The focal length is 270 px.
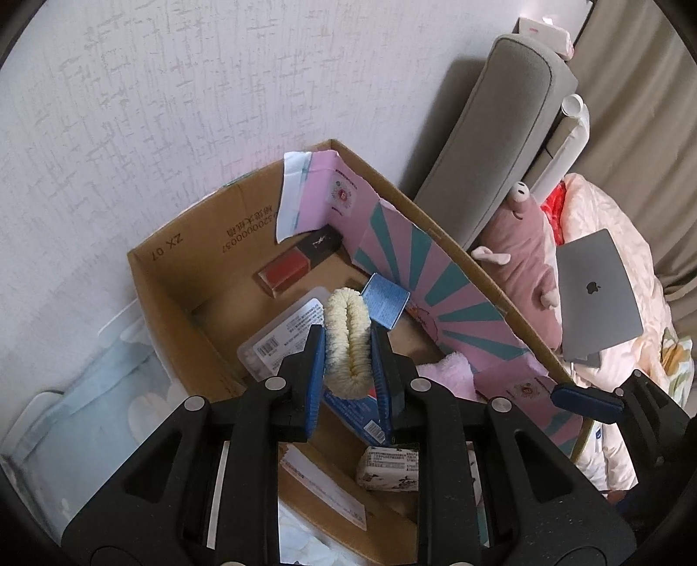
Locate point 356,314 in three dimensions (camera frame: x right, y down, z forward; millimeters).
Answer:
(5, 15, 126)

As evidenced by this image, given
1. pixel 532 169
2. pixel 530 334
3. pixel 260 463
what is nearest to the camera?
pixel 260 463

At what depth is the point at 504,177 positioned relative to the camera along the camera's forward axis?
322mm

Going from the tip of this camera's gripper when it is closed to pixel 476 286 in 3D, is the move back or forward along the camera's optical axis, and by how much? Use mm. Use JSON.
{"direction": "forward", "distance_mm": 33}

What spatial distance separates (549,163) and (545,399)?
64.3 cm

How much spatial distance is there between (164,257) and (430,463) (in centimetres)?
19.0

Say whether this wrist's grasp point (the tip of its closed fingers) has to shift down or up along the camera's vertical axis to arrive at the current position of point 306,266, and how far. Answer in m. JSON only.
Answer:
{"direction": "up", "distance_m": 0.049}

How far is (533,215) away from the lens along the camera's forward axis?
43.1cm

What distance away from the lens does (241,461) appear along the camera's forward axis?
4.8 cm

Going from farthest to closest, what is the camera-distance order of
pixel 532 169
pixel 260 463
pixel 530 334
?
pixel 532 169 > pixel 530 334 > pixel 260 463

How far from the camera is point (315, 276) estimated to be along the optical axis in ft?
0.796

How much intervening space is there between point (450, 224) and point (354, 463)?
41.0cm

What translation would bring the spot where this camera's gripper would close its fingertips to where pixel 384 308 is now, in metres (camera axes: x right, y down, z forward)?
(0.030, -0.014, 0.083)

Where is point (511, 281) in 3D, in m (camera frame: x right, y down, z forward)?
(0.339, -0.003, 0.474)

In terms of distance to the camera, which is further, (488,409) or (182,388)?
(182,388)

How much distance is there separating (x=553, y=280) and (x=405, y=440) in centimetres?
54.5

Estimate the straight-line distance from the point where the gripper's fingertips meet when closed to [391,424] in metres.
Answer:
0.065

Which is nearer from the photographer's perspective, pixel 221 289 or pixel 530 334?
pixel 530 334

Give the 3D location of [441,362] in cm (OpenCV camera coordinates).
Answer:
(7.8, 6.5, 20.2)

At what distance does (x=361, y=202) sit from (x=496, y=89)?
0.273 m

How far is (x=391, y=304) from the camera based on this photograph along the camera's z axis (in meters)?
0.214

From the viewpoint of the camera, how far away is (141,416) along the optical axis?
15.9 centimetres

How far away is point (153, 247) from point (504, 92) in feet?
1.363

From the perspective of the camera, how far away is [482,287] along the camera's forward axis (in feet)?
0.524

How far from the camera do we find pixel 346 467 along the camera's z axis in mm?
175

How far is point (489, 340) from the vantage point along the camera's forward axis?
0.175m

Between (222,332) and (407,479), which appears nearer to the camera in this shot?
(407,479)
